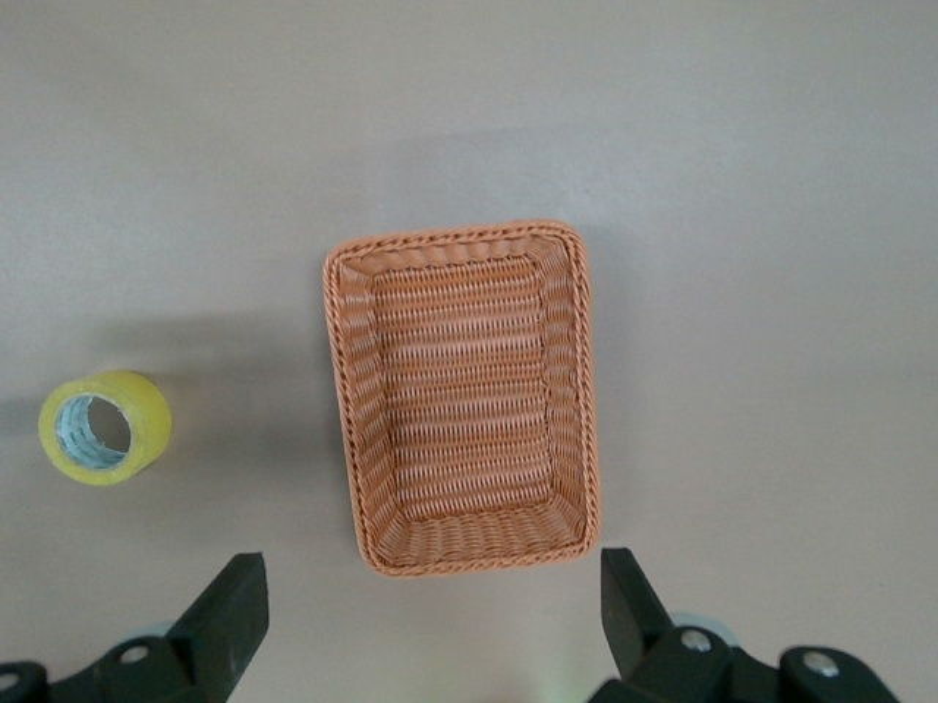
**Question:** Along the gripper's pointing direction, would the basket located at (460, 325) lie beyond a 81 cm advance? Return a boolean.
**Answer:** false

**Question:** Sideways move to line up with the basket located at (460, 325), please.
**Answer:** Maybe 0.3 cm right.

**Question:** wrist view, how much up or down to line the jaws with the basket located at (460, 325)?
**Answer:** 3.9 cm up.

